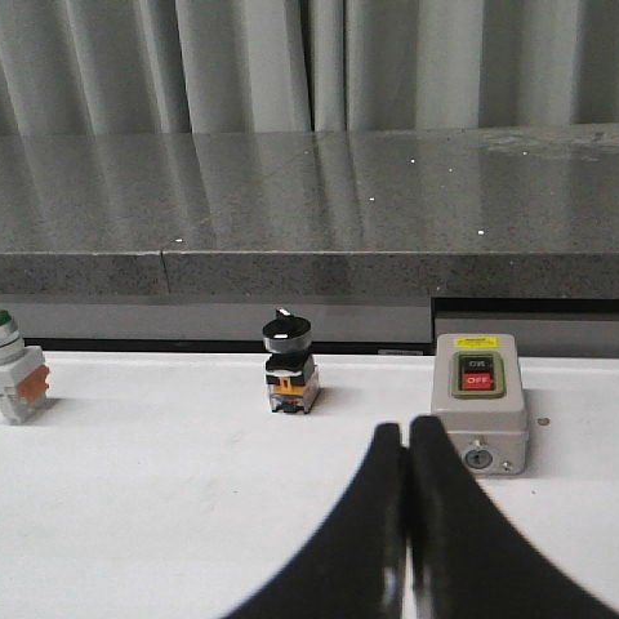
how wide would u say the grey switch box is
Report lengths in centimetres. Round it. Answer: ~6cm
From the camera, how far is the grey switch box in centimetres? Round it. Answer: ~39cm
